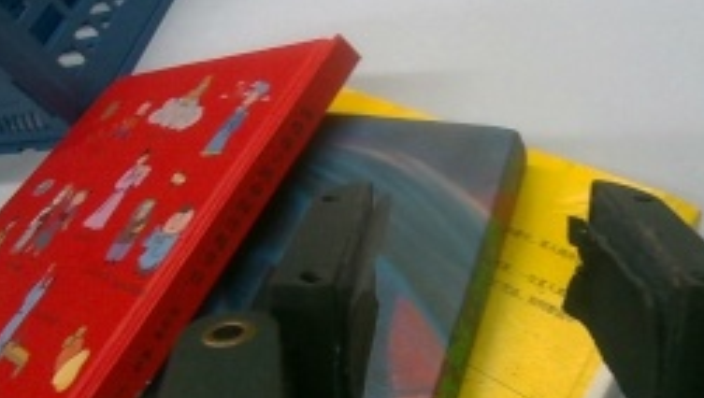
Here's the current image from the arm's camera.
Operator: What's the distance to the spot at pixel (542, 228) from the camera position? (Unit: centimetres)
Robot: 17.4cm.
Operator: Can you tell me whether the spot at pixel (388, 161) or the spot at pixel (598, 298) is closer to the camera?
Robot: The spot at pixel (598, 298).
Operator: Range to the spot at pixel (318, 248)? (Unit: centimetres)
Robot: 8.2cm.
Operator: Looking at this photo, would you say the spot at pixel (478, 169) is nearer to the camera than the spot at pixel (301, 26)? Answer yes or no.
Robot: Yes.
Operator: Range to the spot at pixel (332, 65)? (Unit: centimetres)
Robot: 19.8cm.
